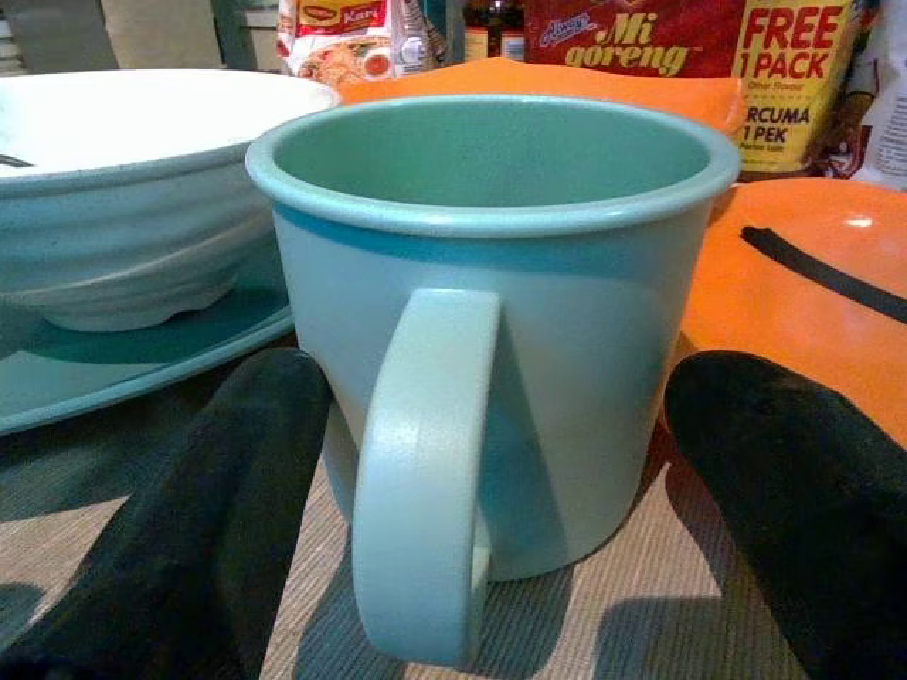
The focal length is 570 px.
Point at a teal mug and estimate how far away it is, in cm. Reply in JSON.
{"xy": [489, 325], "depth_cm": 7.2}
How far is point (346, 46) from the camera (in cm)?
39.9
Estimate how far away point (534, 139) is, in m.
0.137
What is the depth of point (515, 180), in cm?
14.3
